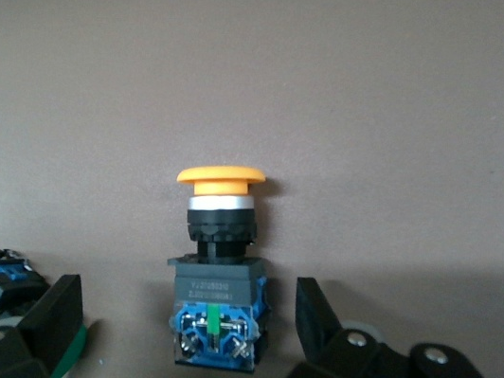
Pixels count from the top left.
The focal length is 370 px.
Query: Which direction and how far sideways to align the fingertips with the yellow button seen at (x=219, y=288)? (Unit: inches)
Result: 0.5 inches to the right
